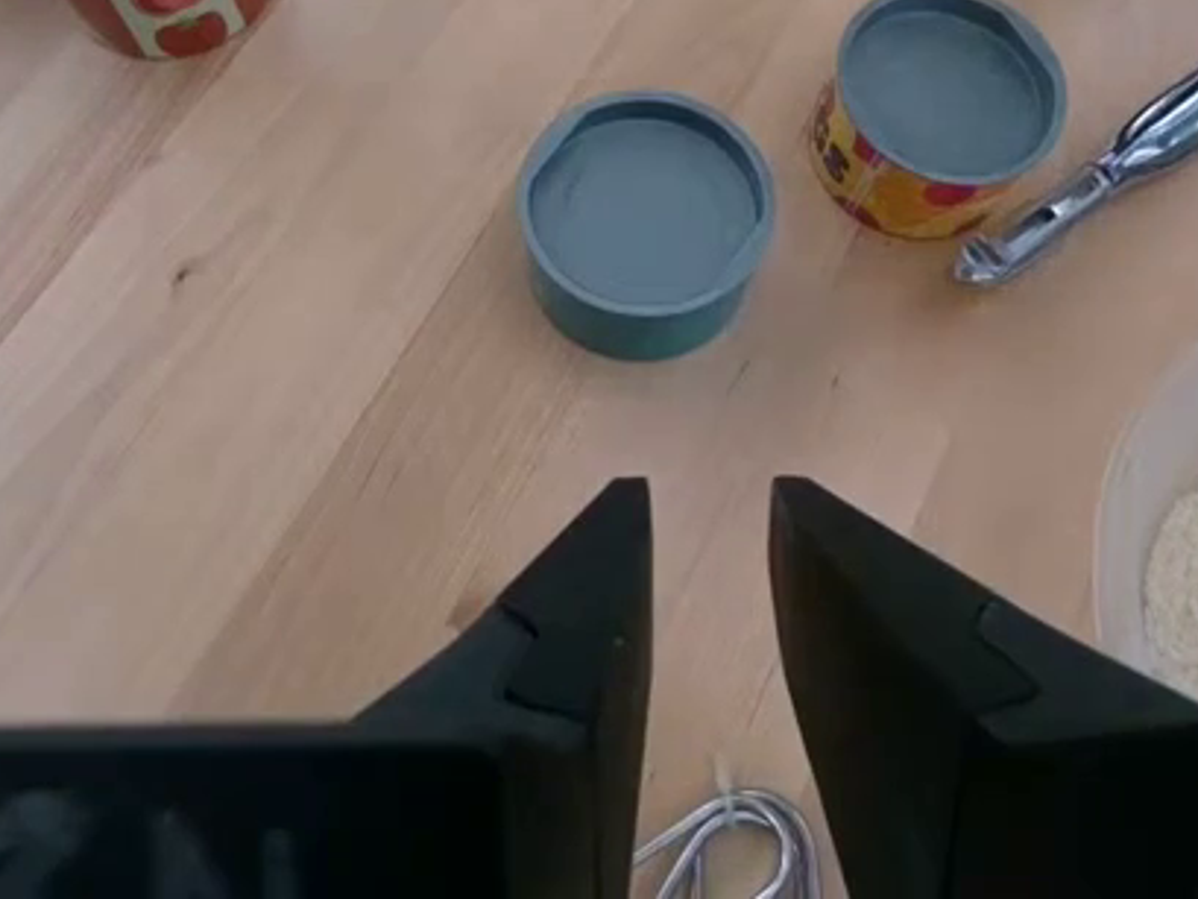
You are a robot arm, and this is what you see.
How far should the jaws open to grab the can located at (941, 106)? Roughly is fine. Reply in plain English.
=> My estimate is 6 cm.
